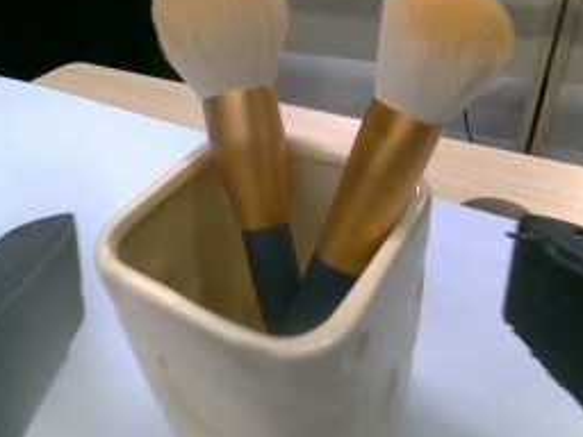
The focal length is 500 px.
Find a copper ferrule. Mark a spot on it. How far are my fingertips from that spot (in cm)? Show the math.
Where the fingertips would meet: pixel (288, 232), depth ~ 11.2 cm
Copper ferrule: pixel (397, 142), depth ~ 12.2 cm
Ahead = object depth - fingertip depth = 12.2 - 11.2 = 1.0 cm
Right of the fingertips ~ 2.8 cm
Down from the fingertips ~ -2.2 cm
Total distance = sqrt(ahead**2 + right**2 + down**2) = sqrt(1.0**2 + 2.8**2 + (-2.2)**2) = 3.7 cm
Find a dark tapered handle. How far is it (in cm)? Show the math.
Location: (269, 244)
Edges: (265, 229), (284, 321)
Span in pixels = sqrt((284 - 265)**2 + (321 - 229)**2) = 94 px
Real span ~ 3.2 cm
Depth = focal length * real span / span in pixels = 500 * 3.2 / 94 = 17.0 cm
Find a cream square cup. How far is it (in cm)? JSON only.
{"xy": [281, 403], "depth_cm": 12.0}
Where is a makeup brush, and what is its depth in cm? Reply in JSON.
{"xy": [447, 39], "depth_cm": 10.7}
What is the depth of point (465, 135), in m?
1.46
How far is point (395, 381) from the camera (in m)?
0.17
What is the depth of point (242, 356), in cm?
11.4
